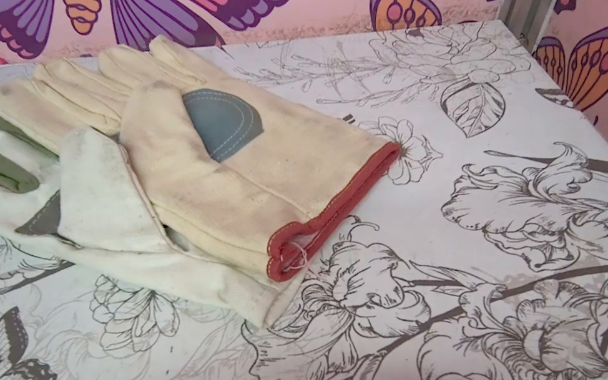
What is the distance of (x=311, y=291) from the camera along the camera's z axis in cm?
21.2

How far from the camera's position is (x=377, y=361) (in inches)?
7.26

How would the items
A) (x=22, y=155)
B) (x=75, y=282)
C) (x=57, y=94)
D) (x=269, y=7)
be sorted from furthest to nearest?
(x=269, y=7), (x=57, y=94), (x=22, y=155), (x=75, y=282)

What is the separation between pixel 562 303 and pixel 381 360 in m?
0.096

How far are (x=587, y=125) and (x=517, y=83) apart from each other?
0.201 ft

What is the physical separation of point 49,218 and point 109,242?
0.161ft

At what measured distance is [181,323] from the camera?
200mm

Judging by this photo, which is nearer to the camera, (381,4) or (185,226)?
(185,226)

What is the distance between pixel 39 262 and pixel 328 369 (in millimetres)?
171

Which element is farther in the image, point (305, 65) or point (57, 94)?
point (305, 65)

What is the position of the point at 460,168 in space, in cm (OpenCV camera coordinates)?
(9.9, -1.1, 27.5)

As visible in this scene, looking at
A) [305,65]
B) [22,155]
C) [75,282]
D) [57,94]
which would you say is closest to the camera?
[75,282]

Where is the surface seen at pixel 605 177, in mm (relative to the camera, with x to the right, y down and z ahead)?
(183, -6, 265)

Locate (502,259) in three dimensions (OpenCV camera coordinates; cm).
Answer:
(10.5, 3.5, 22.4)

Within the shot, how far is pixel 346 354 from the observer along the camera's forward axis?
0.613 feet

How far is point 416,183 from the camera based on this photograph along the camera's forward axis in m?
0.266

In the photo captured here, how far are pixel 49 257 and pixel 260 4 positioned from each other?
28.8 centimetres

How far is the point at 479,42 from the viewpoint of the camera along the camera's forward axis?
0.390 metres

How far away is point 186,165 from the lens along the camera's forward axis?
0.252 m

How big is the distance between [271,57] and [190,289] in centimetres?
23.0

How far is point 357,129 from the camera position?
288 mm

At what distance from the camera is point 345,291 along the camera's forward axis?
0.212 m

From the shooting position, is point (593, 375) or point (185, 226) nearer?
point (593, 375)
